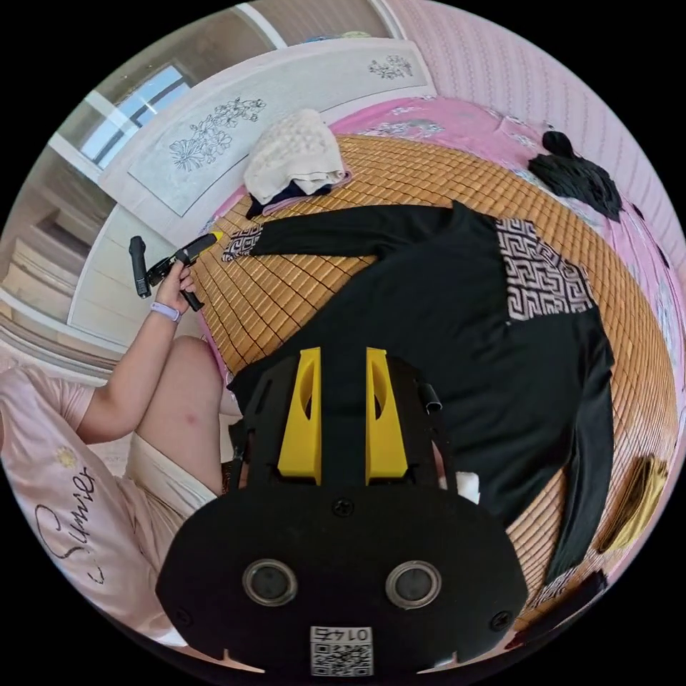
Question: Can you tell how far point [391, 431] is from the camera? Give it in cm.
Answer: 7.0 cm

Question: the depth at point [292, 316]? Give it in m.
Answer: 0.319 m

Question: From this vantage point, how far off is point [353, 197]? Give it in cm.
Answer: 35.9 cm

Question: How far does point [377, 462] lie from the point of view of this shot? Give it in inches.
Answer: 2.4 in

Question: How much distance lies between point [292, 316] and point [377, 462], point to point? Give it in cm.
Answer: 28.9 cm

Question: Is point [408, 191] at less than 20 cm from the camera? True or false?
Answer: false

